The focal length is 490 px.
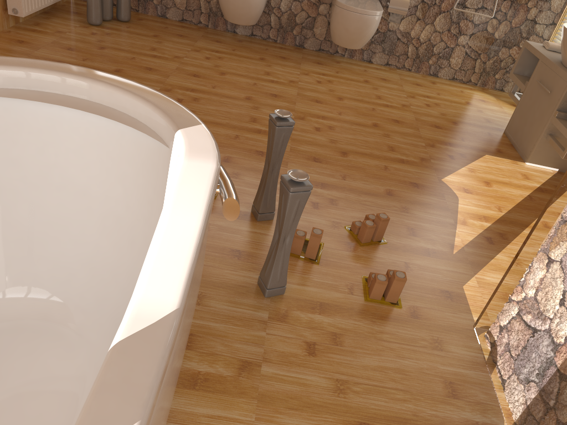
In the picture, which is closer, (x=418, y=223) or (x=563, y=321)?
(x=563, y=321)

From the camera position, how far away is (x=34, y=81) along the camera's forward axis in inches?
48.8

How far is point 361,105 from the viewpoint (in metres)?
3.40

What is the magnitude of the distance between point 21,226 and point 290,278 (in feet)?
2.96

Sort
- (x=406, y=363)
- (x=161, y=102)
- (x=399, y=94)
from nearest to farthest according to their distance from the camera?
(x=161, y=102), (x=406, y=363), (x=399, y=94)

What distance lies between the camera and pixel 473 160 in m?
3.01

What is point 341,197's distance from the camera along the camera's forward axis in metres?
2.36

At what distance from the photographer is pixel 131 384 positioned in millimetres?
682

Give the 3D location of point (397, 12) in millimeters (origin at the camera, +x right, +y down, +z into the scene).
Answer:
(897, -1577, 3869)

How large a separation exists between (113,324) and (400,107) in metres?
2.75

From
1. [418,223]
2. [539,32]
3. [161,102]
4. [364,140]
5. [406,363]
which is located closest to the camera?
[161,102]

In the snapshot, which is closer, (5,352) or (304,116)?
(5,352)

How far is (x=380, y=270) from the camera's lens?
1957mm

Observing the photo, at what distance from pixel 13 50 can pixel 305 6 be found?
2222 mm

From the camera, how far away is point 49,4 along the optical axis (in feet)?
11.7

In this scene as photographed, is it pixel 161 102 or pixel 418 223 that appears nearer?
pixel 161 102

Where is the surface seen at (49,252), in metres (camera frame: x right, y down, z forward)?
(-0.67, 0.12, 1.41)

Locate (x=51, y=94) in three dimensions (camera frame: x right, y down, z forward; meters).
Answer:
(-0.59, -0.30, 1.25)

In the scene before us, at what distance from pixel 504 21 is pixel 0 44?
372cm

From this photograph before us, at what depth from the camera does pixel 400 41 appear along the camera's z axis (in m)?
4.14

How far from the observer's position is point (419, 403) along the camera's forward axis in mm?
1471

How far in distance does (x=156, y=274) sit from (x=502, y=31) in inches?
162

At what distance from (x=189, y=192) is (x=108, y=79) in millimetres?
501
